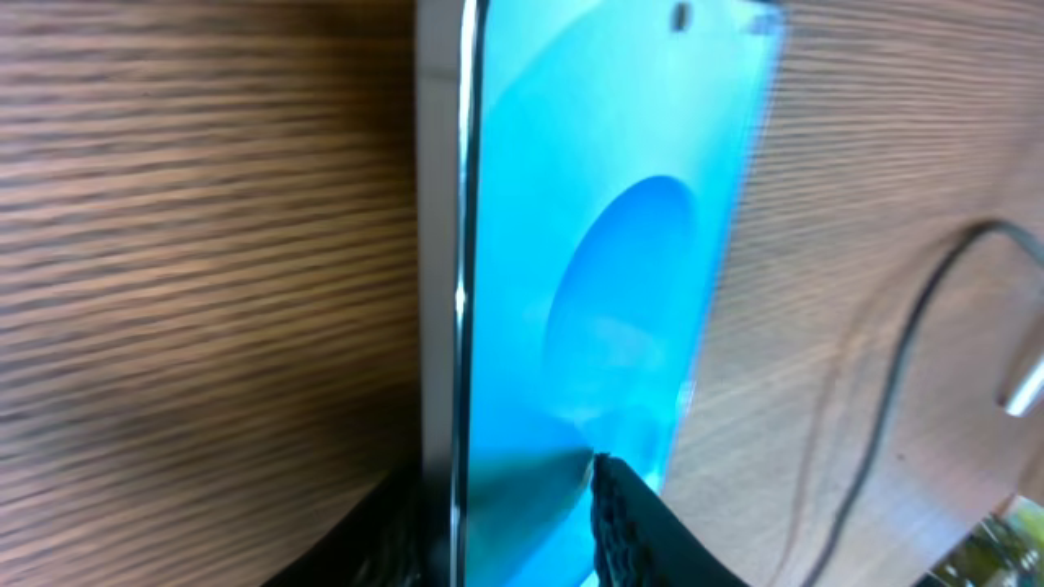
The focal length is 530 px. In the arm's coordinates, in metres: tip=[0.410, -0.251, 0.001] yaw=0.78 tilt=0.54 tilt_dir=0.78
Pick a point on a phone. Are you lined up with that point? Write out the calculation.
Phone: at (592, 98)
Spot straight below the gripper: (518, 482)
Gap right in the image: about 0.010 m
Gap up in the image: about 0.064 m
Image right, in the arm's axes = (cos(yaw), sin(yaw)) = (cos(0.78), sin(0.78)) = (0.711, 0.703)
Image up, in the arm's axes = (-sin(yaw), cos(yaw)) = (-0.703, 0.711)
Move = gap right * image right + gap up * image up = 0.010 * (0.711, 0.703) + 0.064 * (-0.703, 0.711) = (-0.038, 0.053) m
Target = tip + move = (0.410, -0.251) + (-0.038, 0.053) = (0.372, -0.198) m
Length of the move = sqrt((-0.038)^2 + 0.053^2) = 0.065 m
Lined up (within 0.02 m)? 0.065 >= 0.02, so no
